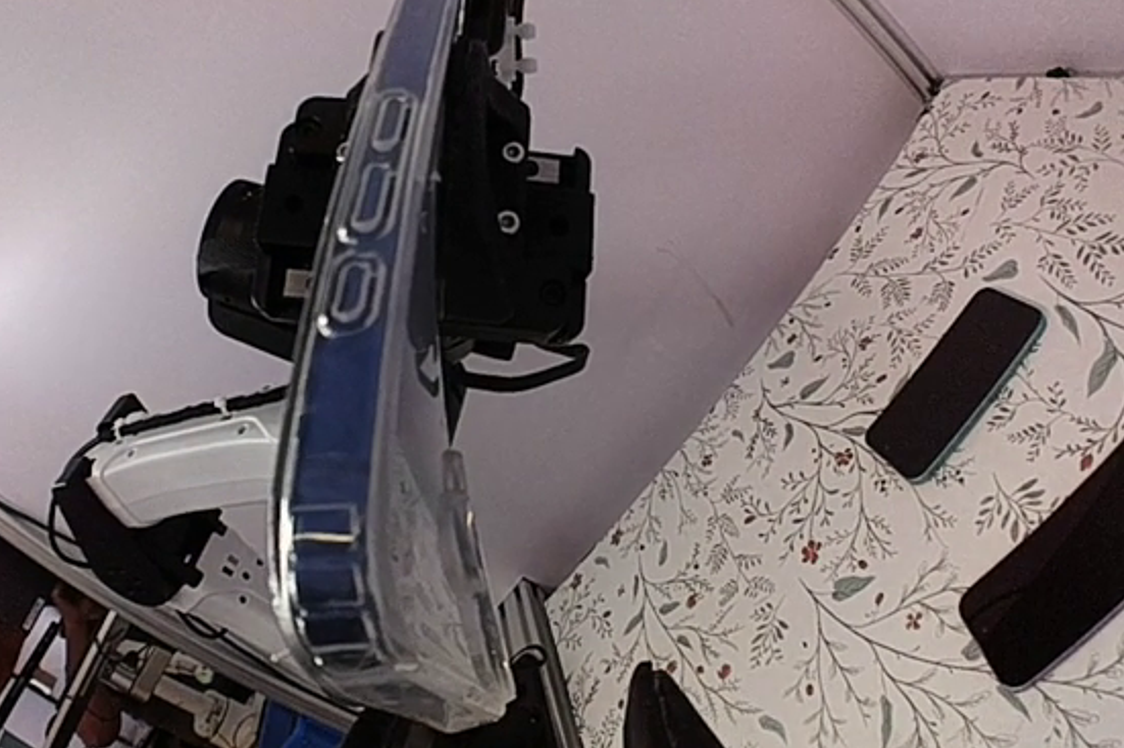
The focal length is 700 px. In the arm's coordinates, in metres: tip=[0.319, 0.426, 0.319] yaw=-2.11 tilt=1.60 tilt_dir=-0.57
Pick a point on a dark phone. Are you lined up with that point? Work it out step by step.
Dark phone: at (994, 331)
Where the gripper would land if it went straight down: (525, 705)
Offset right in the image ≈ 0.151 m
Offset up in the image ≈ 0.301 m
Image right, in the arm's axes = (cos(yaw), sin(yaw)) = (cos(-2.11), sin(-2.11)) = (-0.513, -0.858)
Image up, in the arm's axes = (-sin(yaw), cos(yaw)) = (0.858, -0.513)
Move = offset right × image right + offset up × image up = 0.151 × (-0.513, -0.858) + 0.301 × (0.858, -0.513) = (0.181, -0.284) m
Goal = tip + move = (0.319, 0.426) + (0.181, -0.284) = (0.500, 0.142) m
Length of the move = √(0.181² + (-0.284)²) = 0.337 m
Lined up (within 0.02 m)? 0.337 ≥ 0.02, so no
